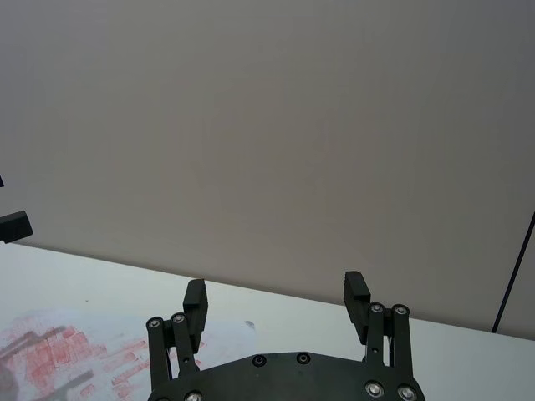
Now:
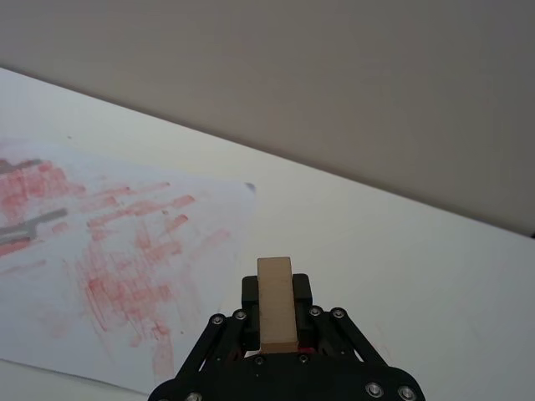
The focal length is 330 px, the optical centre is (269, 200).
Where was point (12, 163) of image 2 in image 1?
[38, 334]
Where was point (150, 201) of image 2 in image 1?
hidden
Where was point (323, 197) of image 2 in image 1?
[312, 324]
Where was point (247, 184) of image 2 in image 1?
[246, 322]
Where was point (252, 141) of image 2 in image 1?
[244, 281]
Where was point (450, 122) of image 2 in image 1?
[397, 247]
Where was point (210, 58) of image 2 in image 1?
[204, 221]
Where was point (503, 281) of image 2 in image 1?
[478, 377]
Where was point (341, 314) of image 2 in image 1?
on the gripper
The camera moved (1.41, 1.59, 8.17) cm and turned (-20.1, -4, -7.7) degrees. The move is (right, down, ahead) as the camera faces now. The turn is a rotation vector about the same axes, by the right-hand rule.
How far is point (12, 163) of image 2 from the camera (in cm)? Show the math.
Same point in image 1: (38, 334)
Lens distortion: small
Without the rotation = (38, 334) rotated by (20.1, 4, 7.7) degrees = (76, 182)
Shift in x = 76 - 12 = 64 px
Pixels from centre = 76 - 269 = -193 px
Depth = (focal length · move right - pixels from centre · move ahead) / shift = (330 · 1.41 - (-193) · 8.17) / 64 = (465.3 - (-1576.81)) / 64 = 2042.11 / 64 = 31.9 cm
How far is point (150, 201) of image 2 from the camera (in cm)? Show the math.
Same point in image 1: hidden, so can't triangulate
Estimated depth ≈ 30.6 cm
